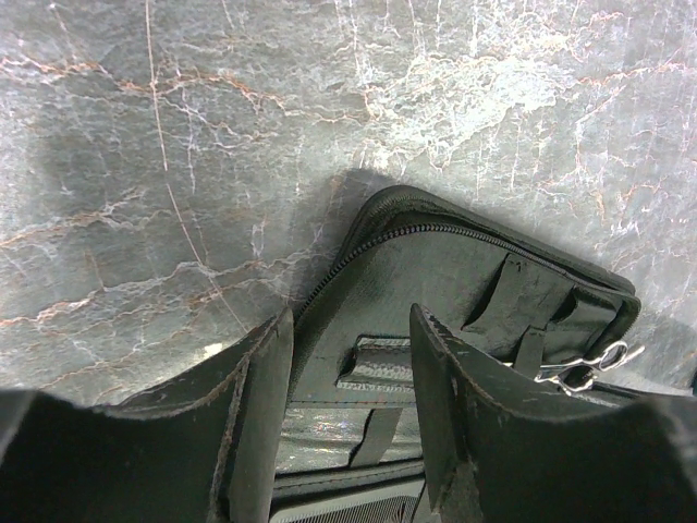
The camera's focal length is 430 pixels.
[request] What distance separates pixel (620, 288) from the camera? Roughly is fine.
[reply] 0.25m
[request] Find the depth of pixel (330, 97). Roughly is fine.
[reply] 0.13m
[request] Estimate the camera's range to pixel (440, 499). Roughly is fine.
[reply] 0.10m
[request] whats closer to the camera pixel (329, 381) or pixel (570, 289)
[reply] Pixel (329, 381)
